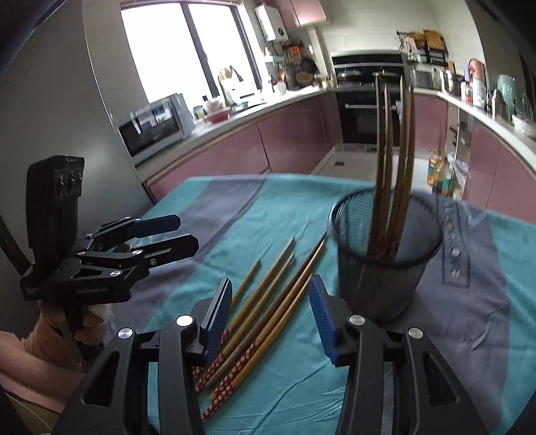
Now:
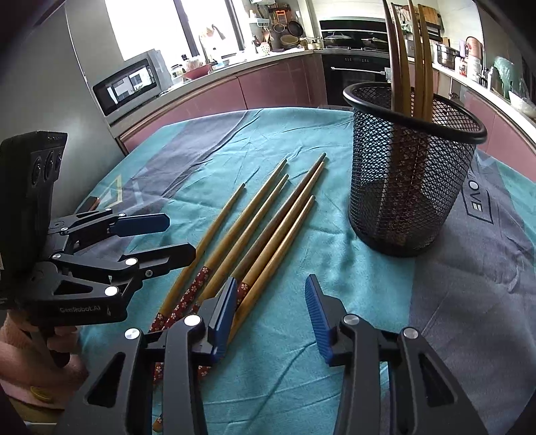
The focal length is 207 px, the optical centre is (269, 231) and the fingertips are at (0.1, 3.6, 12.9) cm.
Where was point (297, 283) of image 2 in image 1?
[294, 342]
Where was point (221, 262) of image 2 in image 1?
[240, 325]
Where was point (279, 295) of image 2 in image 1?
[280, 350]
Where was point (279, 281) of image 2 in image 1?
[281, 341]
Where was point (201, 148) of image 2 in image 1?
[224, 213]
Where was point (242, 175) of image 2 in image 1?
[259, 249]
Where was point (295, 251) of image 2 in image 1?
[294, 320]
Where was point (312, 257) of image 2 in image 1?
[306, 324]
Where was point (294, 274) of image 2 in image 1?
[292, 336]
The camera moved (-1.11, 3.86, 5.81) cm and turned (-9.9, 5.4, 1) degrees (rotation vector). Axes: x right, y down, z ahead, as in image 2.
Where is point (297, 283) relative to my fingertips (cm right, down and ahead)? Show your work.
Same point in image 1: (294, 342)
Lens distortion: too large to triangulate
Estimated depth ≈ 12.9 cm
Right of the camera ≈ 1.8 cm
Down from the camera ≈ 3.4 cm
Offset = (right, down, depth) - fingertips = (1.8, 3.4, 12.9) - (0.1, 3.6, 12.9) = (1.7, -0.2, 0.0) cm
Is that point where the fingertips would close? yes
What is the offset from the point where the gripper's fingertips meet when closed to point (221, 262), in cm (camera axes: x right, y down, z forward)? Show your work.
Same point in image 1: (240, 325)
Lens distortion: too large to triangulate
Estimated depth ≈ 15.2 cm
Right of the camera = (x - centre x) * depth / focal length = (221 - 269) * 15.2 / 207 = -3.5 cm
Down from the camera = (y - centre y) * depth / focal length = (262 - 231) * 15.2 / 207 = 2.3 cm
Offset = (right, down, depth) - fingertips = (-3.5, 2.3, 15.2) - (0.1, 3.6, 12.9) = (-3.6, -1.3, 2.3) cm
Is that point where the fingertips would close? no
